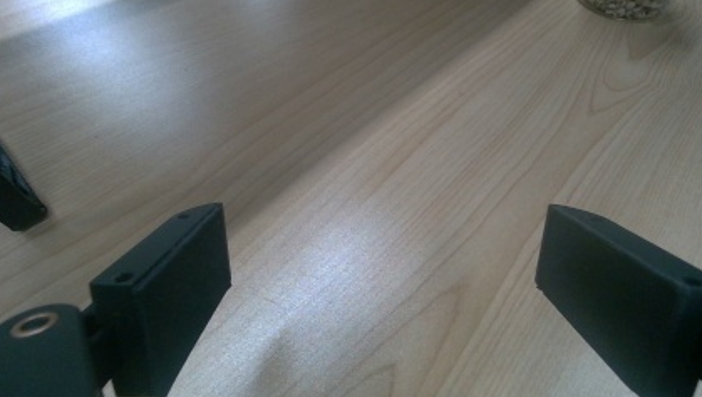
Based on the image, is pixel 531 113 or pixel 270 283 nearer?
pixel 270 283

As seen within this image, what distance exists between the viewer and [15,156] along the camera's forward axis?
0.578 ft

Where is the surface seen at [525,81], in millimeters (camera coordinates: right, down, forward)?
(105, -71, 219)

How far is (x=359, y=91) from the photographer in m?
0.21

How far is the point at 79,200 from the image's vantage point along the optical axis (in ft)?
0.53

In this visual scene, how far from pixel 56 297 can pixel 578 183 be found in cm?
22.9

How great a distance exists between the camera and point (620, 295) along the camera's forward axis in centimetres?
7.2

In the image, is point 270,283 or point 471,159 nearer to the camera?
point 270,283

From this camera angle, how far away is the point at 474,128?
0.19 metres

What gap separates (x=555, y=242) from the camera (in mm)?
92

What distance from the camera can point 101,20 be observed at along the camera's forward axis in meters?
0.25

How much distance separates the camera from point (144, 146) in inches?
7.15

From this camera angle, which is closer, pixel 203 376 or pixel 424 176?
pixel 203 376

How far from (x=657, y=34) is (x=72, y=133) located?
0.37 meters

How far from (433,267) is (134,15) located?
0.859 ft

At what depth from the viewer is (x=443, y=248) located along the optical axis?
153 millimetres

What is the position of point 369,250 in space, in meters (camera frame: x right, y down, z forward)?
(0.008, 0.022, 0.151)

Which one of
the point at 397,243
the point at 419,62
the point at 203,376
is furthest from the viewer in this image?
the point at 419,62

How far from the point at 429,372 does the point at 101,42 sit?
0.27 metres

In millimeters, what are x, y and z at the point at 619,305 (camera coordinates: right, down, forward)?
(54, 22, 73)

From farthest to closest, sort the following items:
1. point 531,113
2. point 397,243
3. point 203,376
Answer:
point 531,113 → point 397,243 → point 203,376

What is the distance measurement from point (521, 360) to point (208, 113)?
18.5cm

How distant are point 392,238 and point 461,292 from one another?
35 mm
